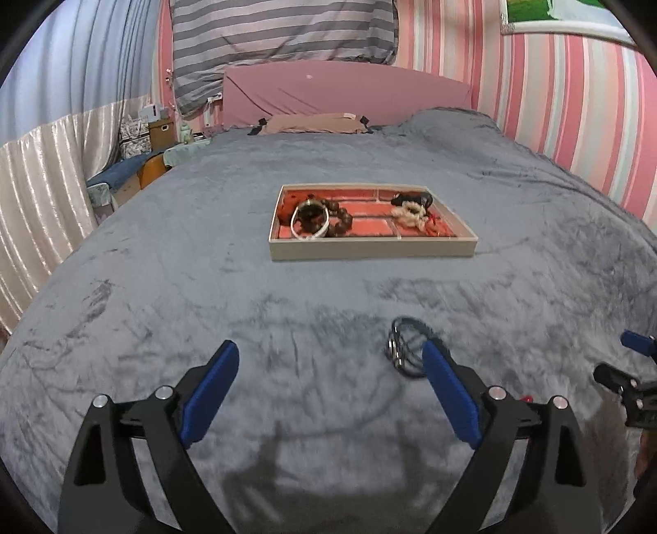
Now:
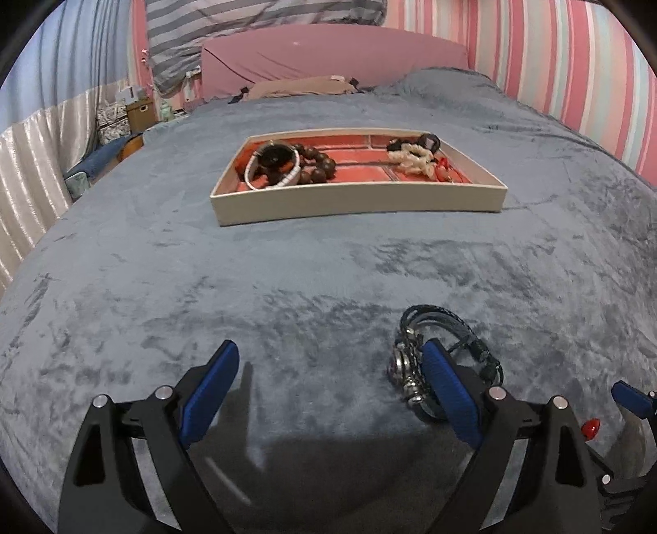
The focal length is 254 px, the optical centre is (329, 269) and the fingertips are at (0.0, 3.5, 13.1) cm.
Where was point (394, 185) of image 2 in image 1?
[393, 241]
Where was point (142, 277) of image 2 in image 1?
[218, 292]
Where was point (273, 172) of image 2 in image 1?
[306, 221]
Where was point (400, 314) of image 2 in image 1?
[391, 323]
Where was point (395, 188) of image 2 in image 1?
[394, 243]
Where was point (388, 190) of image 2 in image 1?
[389, 244]
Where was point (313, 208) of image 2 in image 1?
[339, 254]
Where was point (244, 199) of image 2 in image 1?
[293, 245]
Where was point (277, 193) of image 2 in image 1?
[317, 243]
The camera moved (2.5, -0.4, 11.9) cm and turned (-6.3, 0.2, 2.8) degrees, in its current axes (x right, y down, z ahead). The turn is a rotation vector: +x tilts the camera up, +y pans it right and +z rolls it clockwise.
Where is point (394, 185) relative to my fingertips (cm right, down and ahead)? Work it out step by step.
Match in image 1: (393, 241)
Lens distortion: too large to triangulate
Estimated depth ≈ 22.4 cm
Right of the camera ≈ 6.1 cm
Down from the camera ≈ -7.9 cm
From the fingertips = (right, down, depth) - fingertips = (6.1, -7.9, 22.4) - (0.0, 3.5, 13.1) = (6.1, -11.4, 9.3) cm
Is that point where the fingertips would close? no
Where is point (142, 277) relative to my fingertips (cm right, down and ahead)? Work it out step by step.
Match in image 1: (218, 292)
Lens distortion: too large to triangulate
Estimated depth ≈ 18.2 cm
Right of the camera ≈ -16.8 cm
Down from the camera ≈ 0.7 cm
From the fingertips = (right, down, depth) - fingertips = (-16.8, 0.7, 18.2) - (0.0, 3.5, 13.1) = (-16.8, -2.8, 5.1) cm
Is that point where the fingertips would close? no
